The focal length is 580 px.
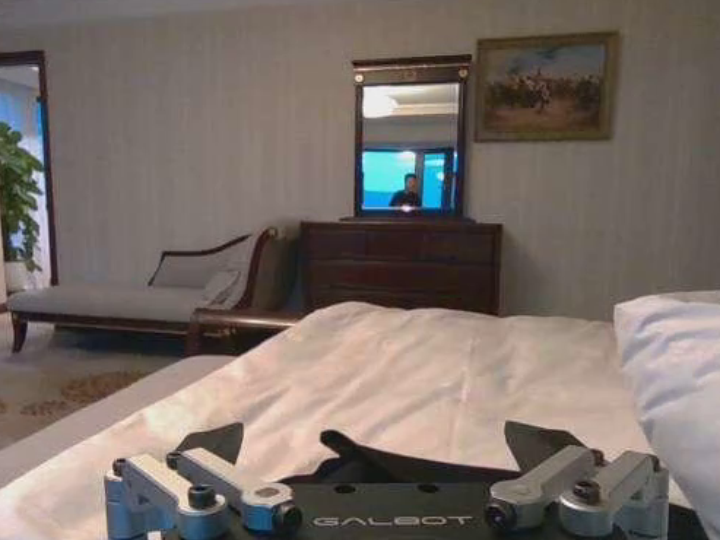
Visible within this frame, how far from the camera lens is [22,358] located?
3432mm

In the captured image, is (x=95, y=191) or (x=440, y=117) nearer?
(x=440, y=117)

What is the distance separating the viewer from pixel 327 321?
1595mm

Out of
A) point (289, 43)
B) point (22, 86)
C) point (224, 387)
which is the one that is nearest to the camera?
point (224, 387)

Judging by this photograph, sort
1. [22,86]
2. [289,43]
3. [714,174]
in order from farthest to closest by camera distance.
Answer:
[22,86]
[289,43]
[714,174]

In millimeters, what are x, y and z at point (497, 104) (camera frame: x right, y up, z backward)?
(836, 1010, -3599)

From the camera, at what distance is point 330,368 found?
3.739 feet

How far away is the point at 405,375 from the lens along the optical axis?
108.9 centimetres

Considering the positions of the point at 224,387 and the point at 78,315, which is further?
the point at 78,315

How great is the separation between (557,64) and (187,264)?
8.815ft

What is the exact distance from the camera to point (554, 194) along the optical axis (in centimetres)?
358.4

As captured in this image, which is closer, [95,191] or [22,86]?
[95,191]

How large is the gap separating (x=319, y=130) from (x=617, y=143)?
183.2 cm

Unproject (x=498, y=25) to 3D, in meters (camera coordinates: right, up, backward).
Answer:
(0.832, 1.470, -3.563)

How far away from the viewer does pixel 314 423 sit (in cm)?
84.8

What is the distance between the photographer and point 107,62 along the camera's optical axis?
4.077 m

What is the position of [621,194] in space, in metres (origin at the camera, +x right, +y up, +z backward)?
(1.562, 0.447, -3.509)

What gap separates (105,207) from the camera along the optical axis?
13.680ft

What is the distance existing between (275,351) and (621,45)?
123.98 inches

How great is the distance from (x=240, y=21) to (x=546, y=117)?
207.6 cm

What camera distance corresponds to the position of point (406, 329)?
1.503m

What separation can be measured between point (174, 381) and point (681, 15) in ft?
11.203

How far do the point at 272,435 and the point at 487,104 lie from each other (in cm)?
319.8
